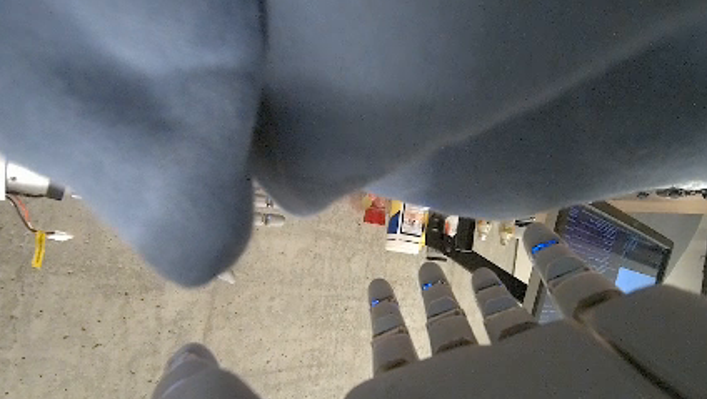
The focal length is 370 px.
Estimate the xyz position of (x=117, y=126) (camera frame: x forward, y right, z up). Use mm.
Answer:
(50, -31, 8)

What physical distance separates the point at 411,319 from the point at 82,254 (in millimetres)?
1168

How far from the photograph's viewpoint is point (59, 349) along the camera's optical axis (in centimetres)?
69.9

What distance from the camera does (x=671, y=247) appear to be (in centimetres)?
91.2

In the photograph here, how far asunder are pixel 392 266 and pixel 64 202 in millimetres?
1028

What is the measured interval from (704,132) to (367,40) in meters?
0.059

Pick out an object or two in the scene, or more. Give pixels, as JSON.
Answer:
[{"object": "blue hoodie", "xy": [494, 49]}]

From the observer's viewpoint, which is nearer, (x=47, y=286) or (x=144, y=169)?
(x=144, y=169)

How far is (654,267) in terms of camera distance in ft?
2.862

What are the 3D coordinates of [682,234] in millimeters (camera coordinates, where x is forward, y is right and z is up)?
(1306, 1189, -120)

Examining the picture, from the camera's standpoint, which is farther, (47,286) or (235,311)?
(235,311)

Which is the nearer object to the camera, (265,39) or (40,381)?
(265,39)

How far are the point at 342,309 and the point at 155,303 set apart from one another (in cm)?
59.0

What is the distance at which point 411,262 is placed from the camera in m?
1.527

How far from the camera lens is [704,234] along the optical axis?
62.52 inches

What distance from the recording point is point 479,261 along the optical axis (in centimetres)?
90.2

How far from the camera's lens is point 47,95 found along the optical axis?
4.9 cm

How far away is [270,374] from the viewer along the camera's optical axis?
3.369ft
